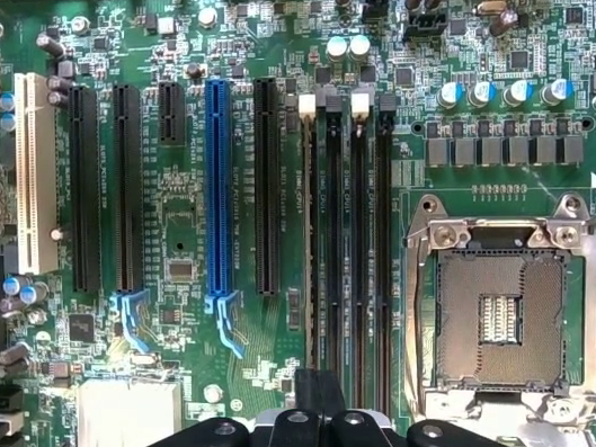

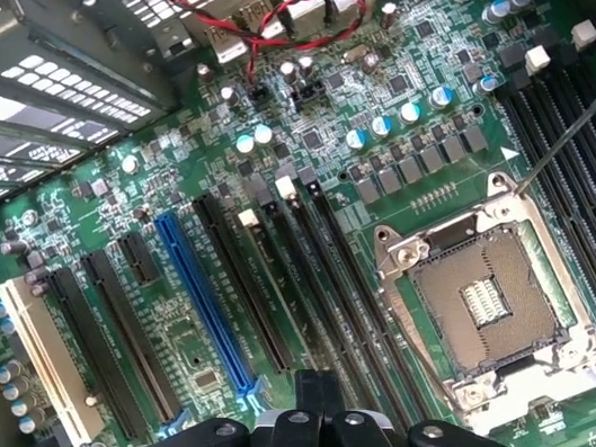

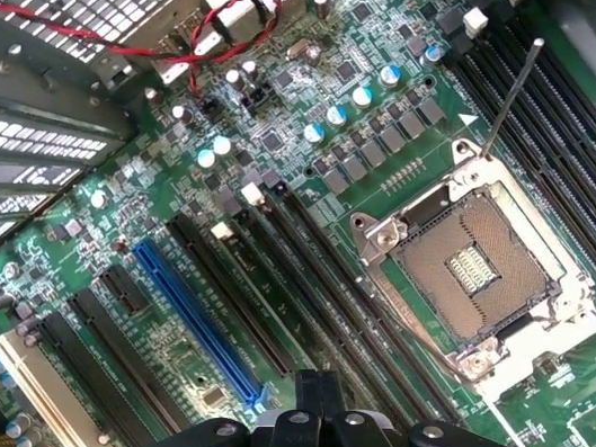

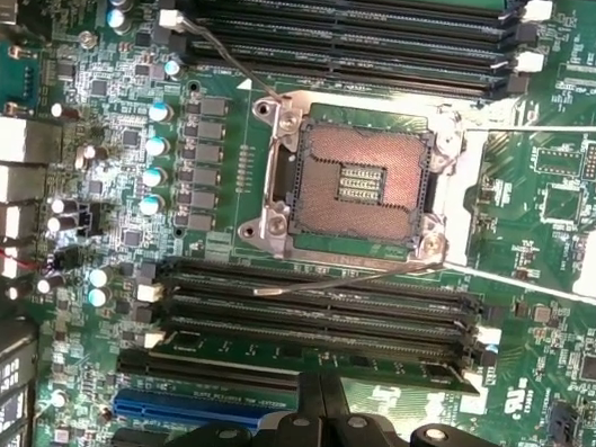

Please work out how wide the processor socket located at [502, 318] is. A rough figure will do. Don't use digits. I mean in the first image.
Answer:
Two inches.
